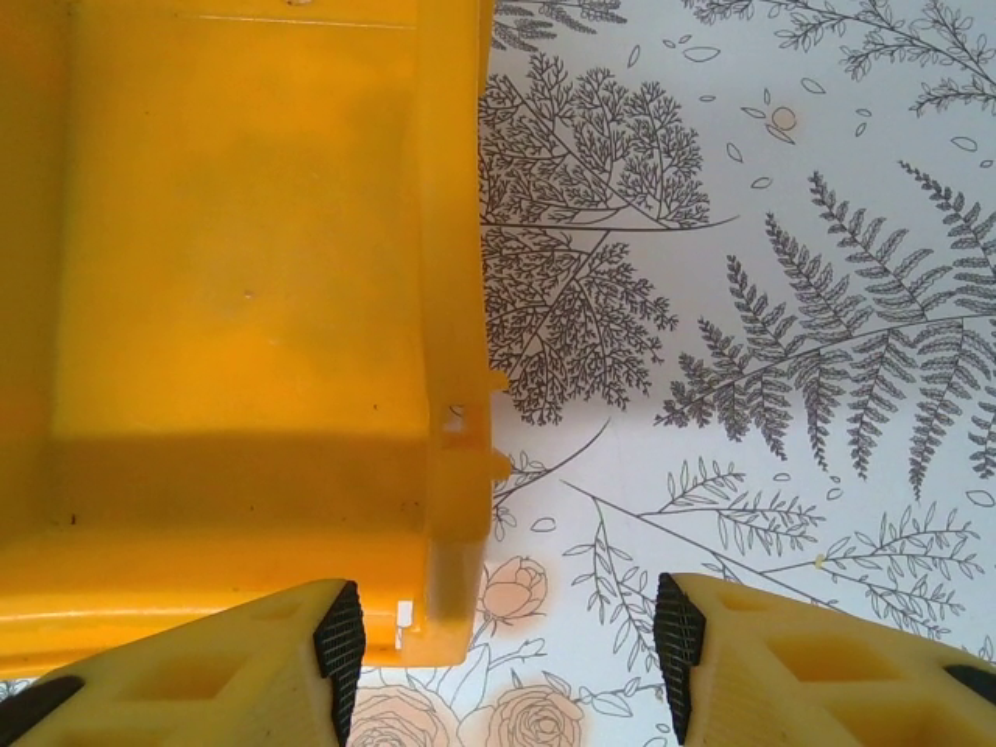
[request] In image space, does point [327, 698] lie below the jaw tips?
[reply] yes
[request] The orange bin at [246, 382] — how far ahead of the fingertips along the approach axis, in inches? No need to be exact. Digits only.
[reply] 3
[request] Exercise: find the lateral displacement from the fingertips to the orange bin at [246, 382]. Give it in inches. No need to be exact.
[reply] left 3
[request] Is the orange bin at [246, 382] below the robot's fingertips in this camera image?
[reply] no
